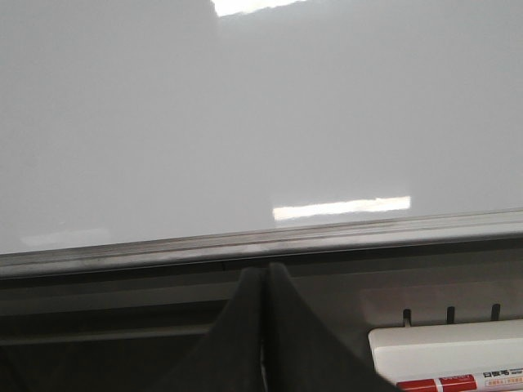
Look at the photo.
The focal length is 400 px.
required end effector move to reach the white box at 449,355	Right 17.0 cm, then down 20.0 cm, then forward 18.8 cm
wrist-cam fingertip alignment to the whiteboard at 246,107	Left 1.2 cm, then up 1.9 cm
